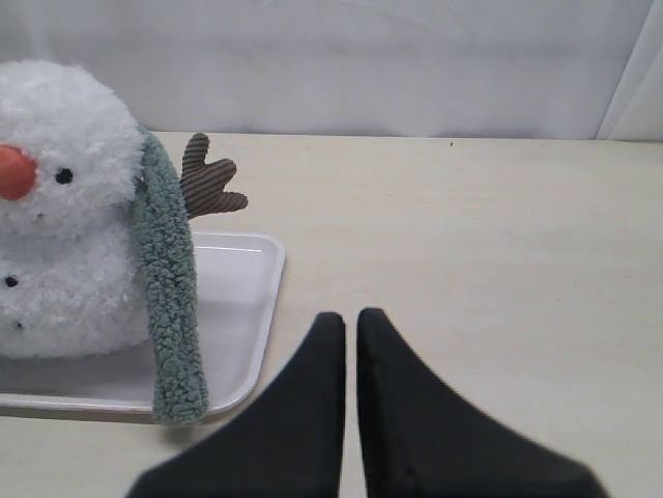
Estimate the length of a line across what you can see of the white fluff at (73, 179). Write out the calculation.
Real size ≈ 16.8 cm
Edge pixels: (73, 66), (73, 355)
Size in pixels = 355 − 66 = 289 px
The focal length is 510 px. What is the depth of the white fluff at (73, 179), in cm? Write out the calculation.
Depth = focal length × real size / size in pixels = 510 × 16.8 / 289 = 29.6 cm
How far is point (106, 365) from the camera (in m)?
0.347
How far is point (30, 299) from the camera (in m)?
0.285
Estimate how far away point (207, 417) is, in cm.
31.5
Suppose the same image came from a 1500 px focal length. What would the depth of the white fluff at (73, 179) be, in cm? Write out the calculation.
Depth = focal length × real size / size in pixels = 1500 × 16.8 / 289 = 87.2 cm
